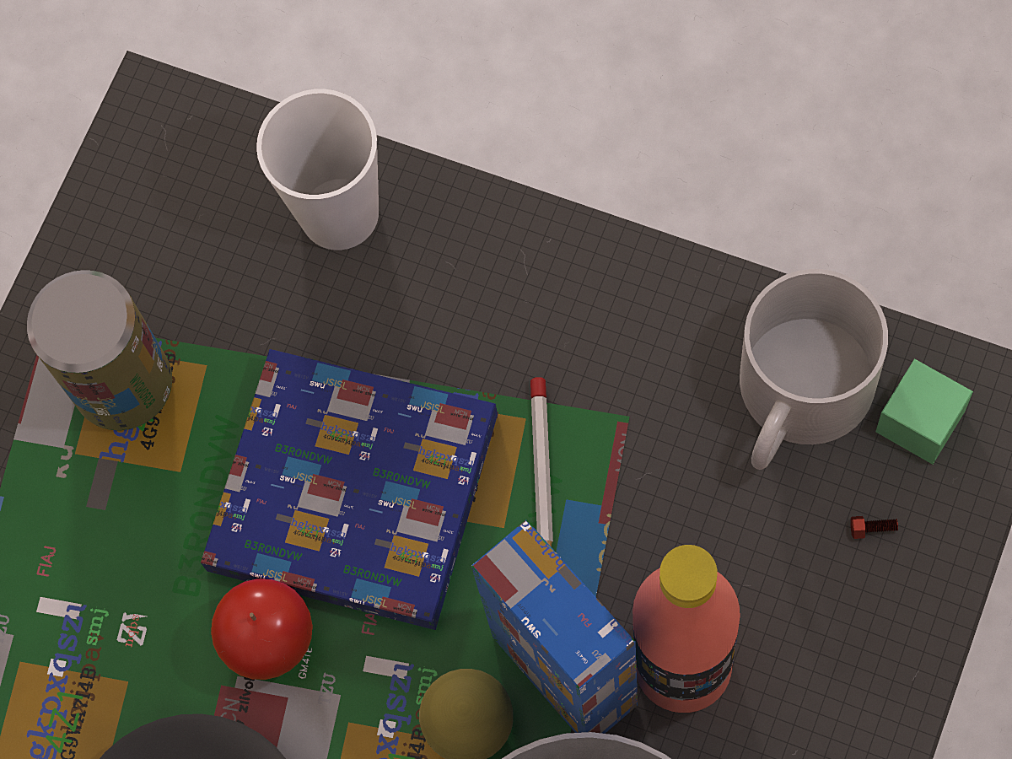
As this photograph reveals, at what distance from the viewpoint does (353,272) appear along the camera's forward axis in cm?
151.8

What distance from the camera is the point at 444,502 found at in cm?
143.8

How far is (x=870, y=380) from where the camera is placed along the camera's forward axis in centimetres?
138.5

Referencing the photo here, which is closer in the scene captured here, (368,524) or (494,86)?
(368,524)

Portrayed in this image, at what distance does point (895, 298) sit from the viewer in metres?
2.448

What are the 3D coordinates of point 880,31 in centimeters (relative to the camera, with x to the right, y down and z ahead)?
(41.5, -38.5, 255.0)

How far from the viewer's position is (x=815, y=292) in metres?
1.438

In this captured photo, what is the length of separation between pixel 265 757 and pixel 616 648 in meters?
0.273

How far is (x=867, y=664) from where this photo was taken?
55.63 inches

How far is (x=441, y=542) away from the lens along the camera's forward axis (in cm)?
142.9

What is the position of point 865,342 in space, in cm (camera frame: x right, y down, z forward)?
(22.8, -2.3, 146.0)

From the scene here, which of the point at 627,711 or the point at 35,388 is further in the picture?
the point at 35,388

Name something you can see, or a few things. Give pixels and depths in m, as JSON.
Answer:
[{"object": "box", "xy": [557, 632], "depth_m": 1.245}, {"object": "bolt", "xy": [870, 526], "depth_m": 1.431}]

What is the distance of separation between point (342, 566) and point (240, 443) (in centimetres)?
10.5

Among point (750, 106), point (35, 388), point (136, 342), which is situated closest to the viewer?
point (136, 342)

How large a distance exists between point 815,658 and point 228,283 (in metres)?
0.453

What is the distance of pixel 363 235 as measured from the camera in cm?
151.4
